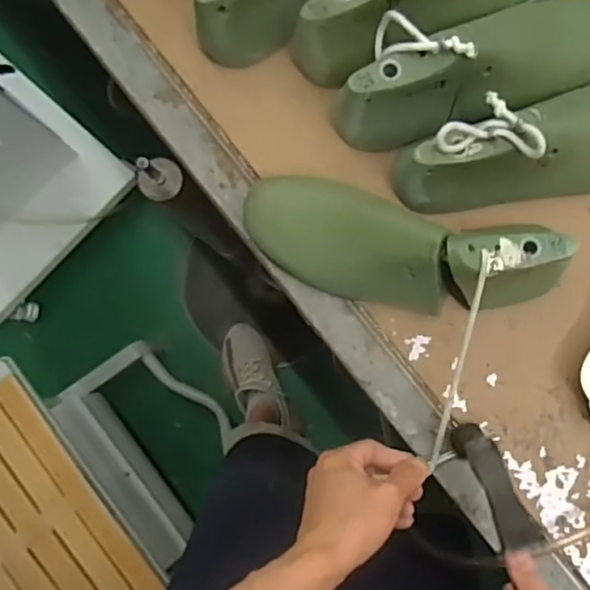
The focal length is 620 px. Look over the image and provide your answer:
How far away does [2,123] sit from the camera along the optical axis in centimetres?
111.1

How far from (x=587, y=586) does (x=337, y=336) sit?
291 mm

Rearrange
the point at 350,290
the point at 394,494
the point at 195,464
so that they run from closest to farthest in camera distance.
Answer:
the point at 394,494
the point at 350,290
the point at 195,464

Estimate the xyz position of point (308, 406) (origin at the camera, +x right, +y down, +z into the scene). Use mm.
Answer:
(39, 227, 1248)

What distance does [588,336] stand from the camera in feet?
1.591

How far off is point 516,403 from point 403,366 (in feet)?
0.329

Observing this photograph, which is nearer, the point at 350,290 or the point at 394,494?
the point at 394,494

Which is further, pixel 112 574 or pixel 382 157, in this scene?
pixel 112 574

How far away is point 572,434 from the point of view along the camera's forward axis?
481 mm

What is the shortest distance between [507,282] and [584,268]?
111 mm

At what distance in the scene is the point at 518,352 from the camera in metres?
0.494

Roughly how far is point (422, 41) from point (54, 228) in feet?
3.174

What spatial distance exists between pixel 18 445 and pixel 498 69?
706 millimetres

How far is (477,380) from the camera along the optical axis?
0.495m

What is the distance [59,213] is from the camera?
1247mm

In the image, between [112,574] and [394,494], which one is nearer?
[394,494]

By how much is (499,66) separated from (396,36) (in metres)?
0.086

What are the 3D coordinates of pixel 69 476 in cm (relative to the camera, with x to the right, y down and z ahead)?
(-26.6, 22.4, 80.9)

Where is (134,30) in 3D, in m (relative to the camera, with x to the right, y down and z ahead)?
(-0.129, -0.224, 0.559)

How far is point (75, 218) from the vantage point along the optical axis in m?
1.270

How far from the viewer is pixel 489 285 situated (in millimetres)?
430

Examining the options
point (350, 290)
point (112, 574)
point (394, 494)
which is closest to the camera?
point (394, 494)

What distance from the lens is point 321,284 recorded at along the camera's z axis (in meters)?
0.510
